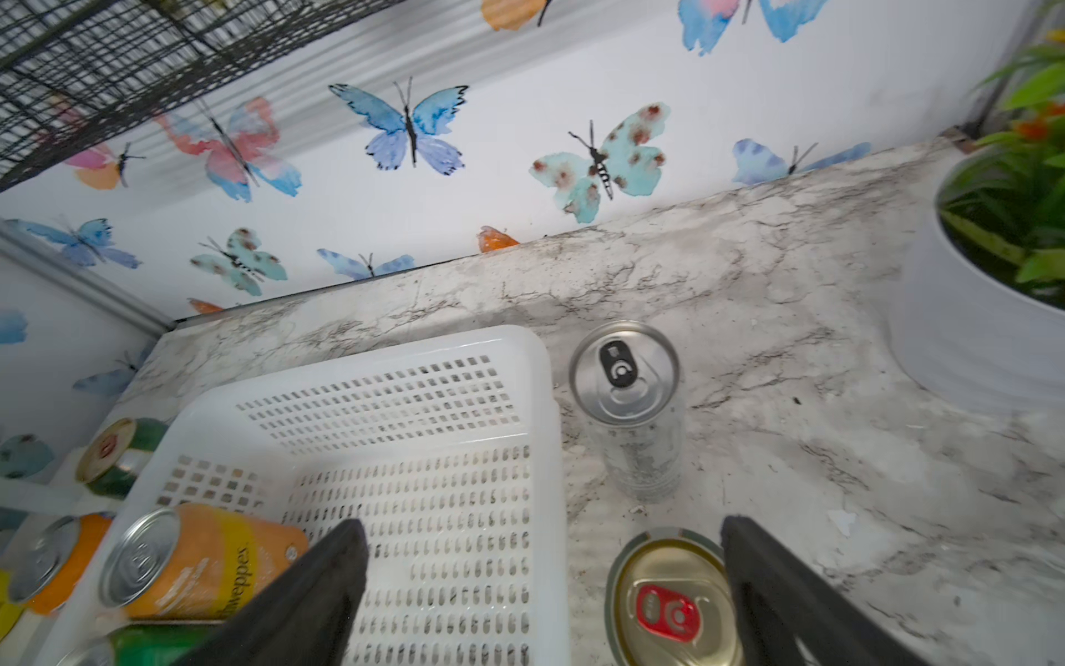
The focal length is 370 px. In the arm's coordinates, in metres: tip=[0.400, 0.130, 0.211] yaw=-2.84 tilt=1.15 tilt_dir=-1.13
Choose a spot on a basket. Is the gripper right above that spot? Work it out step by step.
Basket: pixel (412, 438)
Spot straight below the gripper: (601, 587)
Offset right in the picture ≈ -0.178 m
Offset up in the picture ≈ 0.120 m
Picture right, in the arm's axes = (cos(yaw), sin(yaw)) = (cos(-2.84), sin(-2.84)) = (-0.955, -0.297)
Picture up, in the arm's axes = (-sin(yaw), cos(yaw)) = (0.297, -0.955)
Move = offset right × picture right + offset up × picture up = -0.178 × (-0.955, -0.297) + 0.120 × (0.297, -0.955) = (0.206, -0.062) m
Goal = tip + move = (0.400, 0.130) + (0.206, -0.062) = (0.606, 0.068) m
Distance to move = √(0.206² + (-0.062)²) = 0.215 m
Lined up (within 0.02 m)? 0.215 ≥ 0.02, so no
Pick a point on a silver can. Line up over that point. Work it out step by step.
Silver can: pixel (627, 384)
Spot straight below the gripper: (601, 587)
Offset right in the picture ≈ 0.026 m
Offset up in the picture ≈ 0.071 m
Picture right, in the arm's axes = (cos(yaw), sin(yaw)) = (cos(-2.84), sin(-2.84)) = (-0.955, -0.297)
Picture up, in the arm's axes = (-sin(yaw), cos(yaw)) = (0.297, -0.955)
Move = offset right × picture right + offset up × picture up = 0.026 × (-0.955, -0.297) + 0.071 × (0.297, -0.955) = (-0.004, -0.076) m
Goal = tip + move = (0.400, 0.130) + (-0.004, -0.076) = (0.396, 0.054) m
Distance to move = √((-0.004)² + (-0.076)²) = 0.076 m
Lined up before the move (within 0.02 m)? 0.076 ≥ 0.02, so no
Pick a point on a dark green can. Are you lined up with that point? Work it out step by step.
Dark green can: pixel (116, 456)
Spot straight below the gripper: (601, 587)
Offset right in the picture ≈ -0.392 m
Offset up in the picture ≈ 0.091 m
Picture right, in the arm's axes = (cos(yaw), sin(yaw)) = (cos(-2.84), sin(-2.84)) = (-0.955, -0.297)
Picture up, in the arm's axes = (-sin(yaw), cos(yaw)) = (0.297, -0.955)
Move = offset right × picture right + offset up × picture up = -0.392 × (-0.955, -0.297) + 0.091 × (0.297, -0.955) = (0.401, 0.030) m
Goal = tip + move = (0.400, 0.130) + (0.401, 0.030) = (0.801, 0.160) m
Distance to move = √(0.401² + 0.030²) = 0.402 m
Lined up (within 0.02 m)? 0.402 ≥ 0.02, so no
